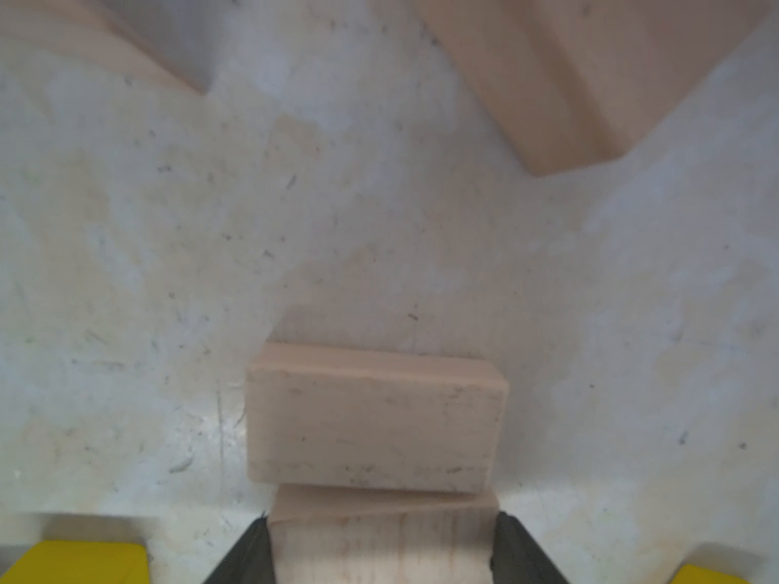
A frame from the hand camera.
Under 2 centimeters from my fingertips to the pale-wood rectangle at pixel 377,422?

No

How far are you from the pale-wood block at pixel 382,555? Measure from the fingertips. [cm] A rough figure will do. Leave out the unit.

1

